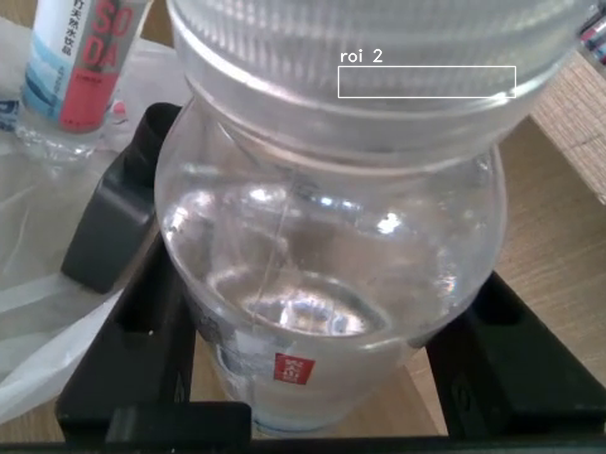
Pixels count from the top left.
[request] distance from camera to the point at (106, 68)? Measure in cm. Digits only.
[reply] 25.6
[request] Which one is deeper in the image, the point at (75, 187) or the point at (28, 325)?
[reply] point at (75, 187)
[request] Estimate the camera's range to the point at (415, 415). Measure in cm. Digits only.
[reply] 35.3
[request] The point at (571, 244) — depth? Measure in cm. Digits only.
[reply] 29.5
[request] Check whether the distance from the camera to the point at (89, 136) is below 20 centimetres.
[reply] No.
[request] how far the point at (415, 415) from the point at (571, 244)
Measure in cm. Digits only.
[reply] 18.0
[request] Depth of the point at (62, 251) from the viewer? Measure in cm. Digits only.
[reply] 27.1
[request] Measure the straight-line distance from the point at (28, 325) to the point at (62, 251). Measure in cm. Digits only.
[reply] 5.8
